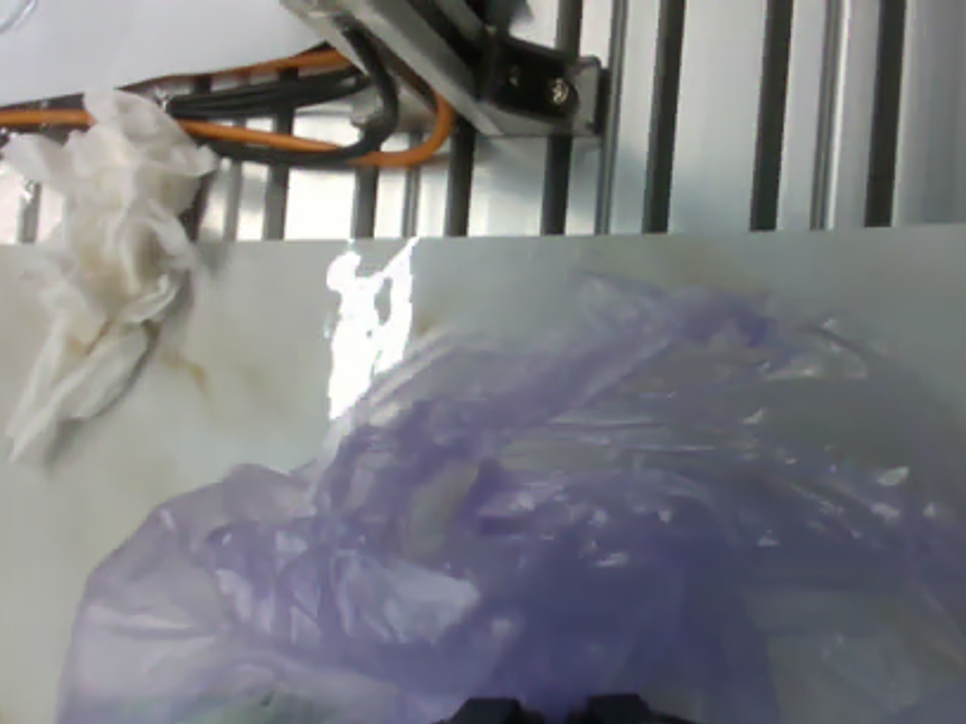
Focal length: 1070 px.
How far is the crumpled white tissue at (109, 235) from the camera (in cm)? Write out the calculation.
Actual span ≈ 12.6 cm
Edges: (107, 93), (113, 403)
Span in pixels = √((113 - 107)² + (403 - 93)²) = 310 px
Depth = focal length × actual span / span in pixels = 1070 × 12.6 / 310 = 43.5 cm
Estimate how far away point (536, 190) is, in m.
0.409
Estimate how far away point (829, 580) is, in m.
0.325
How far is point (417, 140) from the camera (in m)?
0.421
